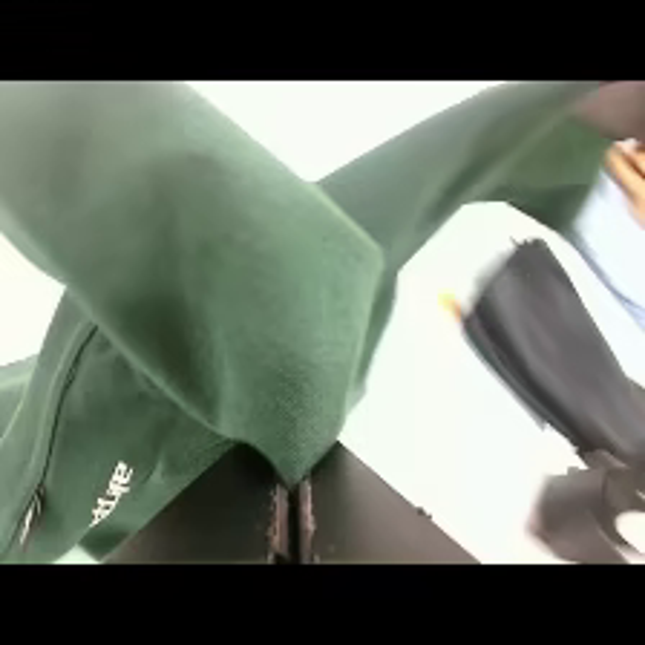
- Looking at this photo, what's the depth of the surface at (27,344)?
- Maybe 0.500 metres.
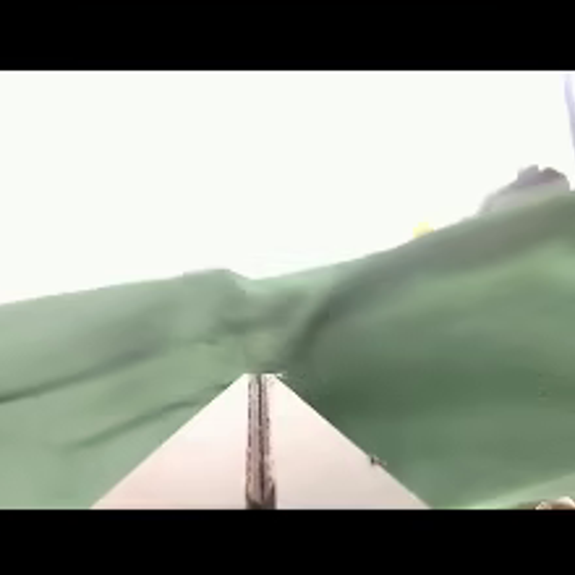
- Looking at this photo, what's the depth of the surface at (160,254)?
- Maybe 0.340 metres.
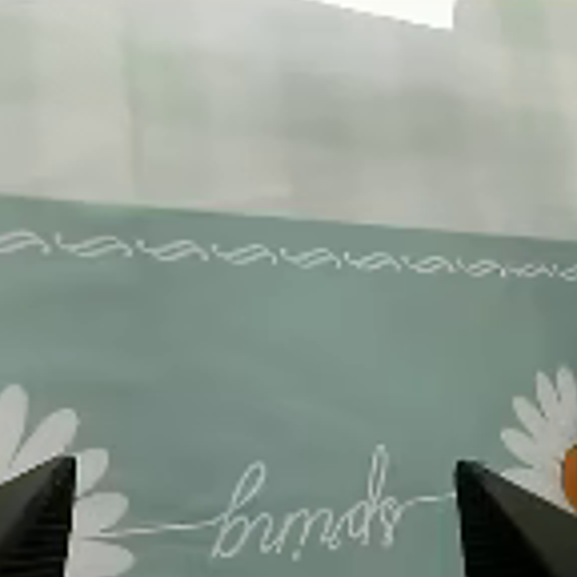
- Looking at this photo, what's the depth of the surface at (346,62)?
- Maybe 0.491 metres.
